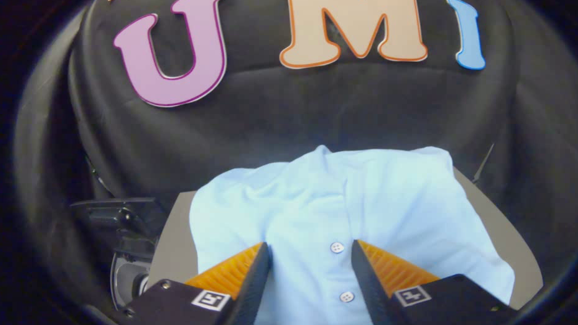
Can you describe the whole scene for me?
A light blue buttoned garment lies on a grey-brown surface, with two gripper fingers reaching in from the bottom of the view. Behind it hangs dark fabric with colourful letters on it, including a purple U and a beige M outlined in orange. A dark object with some clear or shiny parts sits at the left edge of the surface.
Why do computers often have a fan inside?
A fan moves air over hot parts such as the processor to keep them from overheating.
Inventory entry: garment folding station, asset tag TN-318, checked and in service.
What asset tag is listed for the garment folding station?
TN-318
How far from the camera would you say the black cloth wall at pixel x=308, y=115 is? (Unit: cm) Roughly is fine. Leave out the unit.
40
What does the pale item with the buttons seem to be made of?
Fabric, probably woven cloth
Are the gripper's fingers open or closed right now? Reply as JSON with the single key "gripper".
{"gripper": "open"}
